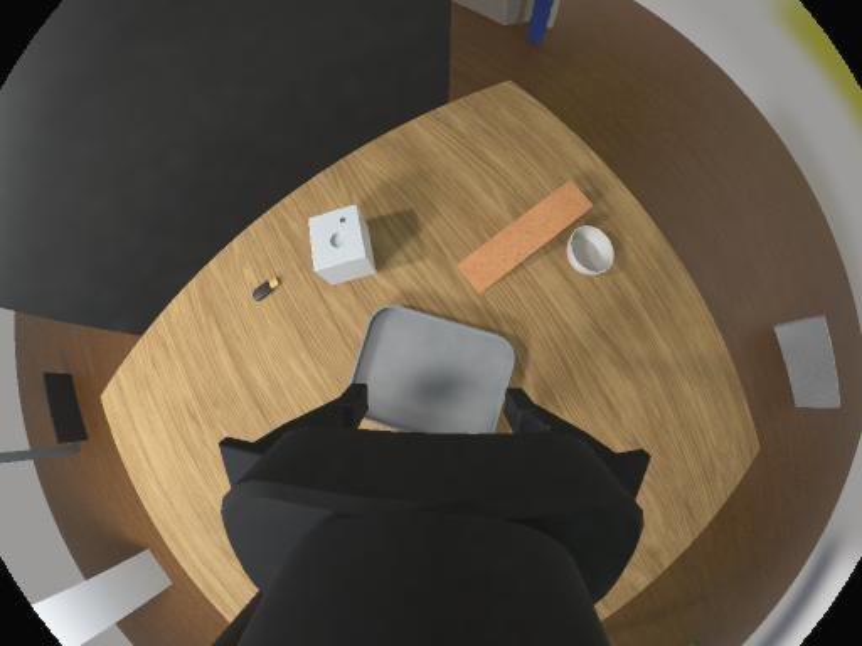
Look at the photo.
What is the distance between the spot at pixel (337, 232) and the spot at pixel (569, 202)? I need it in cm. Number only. 27.7
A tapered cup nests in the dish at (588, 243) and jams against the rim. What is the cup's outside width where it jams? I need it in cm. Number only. 6.0
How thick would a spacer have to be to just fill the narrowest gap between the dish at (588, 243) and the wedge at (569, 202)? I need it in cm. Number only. 0.9
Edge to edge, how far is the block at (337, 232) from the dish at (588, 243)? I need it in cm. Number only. 23.3
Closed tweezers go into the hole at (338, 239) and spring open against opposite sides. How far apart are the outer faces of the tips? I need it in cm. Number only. 1.9
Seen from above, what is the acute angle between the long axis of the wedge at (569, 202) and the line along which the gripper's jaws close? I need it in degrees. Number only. 38
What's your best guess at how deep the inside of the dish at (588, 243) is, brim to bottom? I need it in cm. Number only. 2.4
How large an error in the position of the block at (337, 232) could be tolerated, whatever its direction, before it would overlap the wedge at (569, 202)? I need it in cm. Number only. 9.6
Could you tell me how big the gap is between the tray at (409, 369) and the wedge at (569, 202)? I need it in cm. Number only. 4.3
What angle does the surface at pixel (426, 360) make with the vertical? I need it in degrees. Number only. 90
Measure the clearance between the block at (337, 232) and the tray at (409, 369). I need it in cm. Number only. 4.6
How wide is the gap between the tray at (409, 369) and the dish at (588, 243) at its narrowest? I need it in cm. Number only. 12.7
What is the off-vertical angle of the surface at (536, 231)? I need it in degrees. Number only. 77
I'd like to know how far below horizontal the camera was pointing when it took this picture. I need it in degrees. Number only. 82
